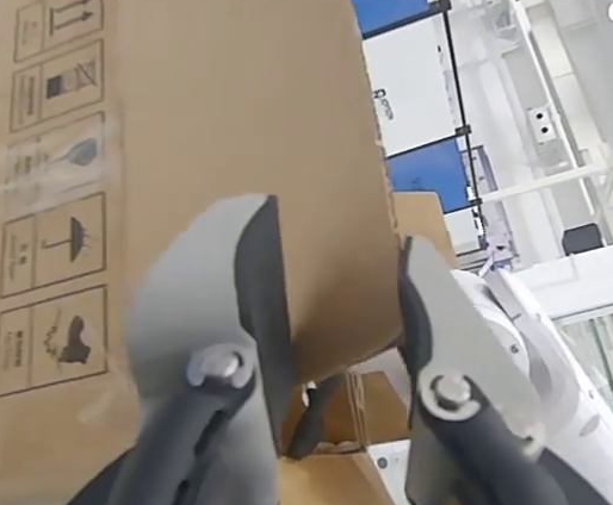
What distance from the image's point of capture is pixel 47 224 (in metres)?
0.226

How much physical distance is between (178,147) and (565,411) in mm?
284

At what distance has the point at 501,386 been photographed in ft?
0.299

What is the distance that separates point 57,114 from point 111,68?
30mm

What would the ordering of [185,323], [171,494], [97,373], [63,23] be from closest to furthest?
1. [171,494]
2. [185,323]
3. [97,373]
4. [63,23]

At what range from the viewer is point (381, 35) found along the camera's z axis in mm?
3111

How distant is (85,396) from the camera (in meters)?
0.194

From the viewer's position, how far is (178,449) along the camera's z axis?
8.1 cm

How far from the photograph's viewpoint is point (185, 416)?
0.085 meters

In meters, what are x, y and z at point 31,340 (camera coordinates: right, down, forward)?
(-0.100, 0.032, 0.210)

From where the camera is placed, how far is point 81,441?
18.8cm

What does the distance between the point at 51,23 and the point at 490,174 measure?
21.091ft

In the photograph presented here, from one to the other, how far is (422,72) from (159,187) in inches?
136.43

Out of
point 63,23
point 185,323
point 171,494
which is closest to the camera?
point 171,494

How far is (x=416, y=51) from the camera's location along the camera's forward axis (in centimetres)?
324.1

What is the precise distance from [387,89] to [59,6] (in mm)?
3432

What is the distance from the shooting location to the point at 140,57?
222mm

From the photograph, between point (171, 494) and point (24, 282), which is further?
point (24, 282)

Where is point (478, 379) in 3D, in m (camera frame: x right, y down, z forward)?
(0.028, 0.021, 0.092)

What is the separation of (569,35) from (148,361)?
293.67 inches

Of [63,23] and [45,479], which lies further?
[63,23]

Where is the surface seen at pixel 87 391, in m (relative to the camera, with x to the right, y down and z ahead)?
(-0.073, 0.047, 0.194)

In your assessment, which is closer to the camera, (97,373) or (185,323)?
(185,323)
